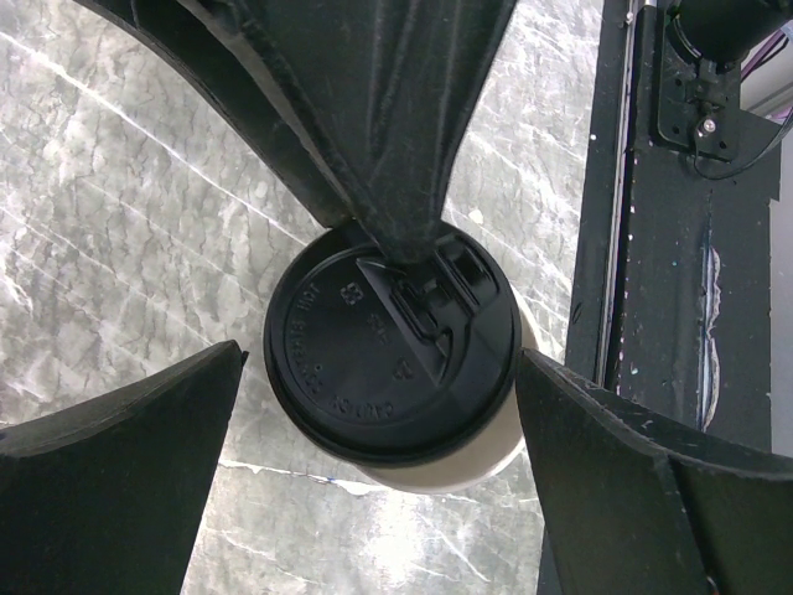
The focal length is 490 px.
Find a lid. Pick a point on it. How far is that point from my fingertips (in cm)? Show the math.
Where the fingertips would meet: pixel (375, 358), depth ≈ 14.9 cm
Lid: pixel (389, 358), depth ≈ 15.2 cm
Ahead = object depth - fingertip depth = 15.2 - 14.9 = 0.3 cm
Right of the fingertips ≈ 0.4 cm
Down from the fingertips ≈ 0.0 cm
Total distance = √(ahead² + right² + down²) = √(0.3² + 0.4² + 0.0²) = 0.5 cm
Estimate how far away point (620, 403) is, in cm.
10.1
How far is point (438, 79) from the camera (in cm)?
11.5
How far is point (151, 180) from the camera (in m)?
0.273
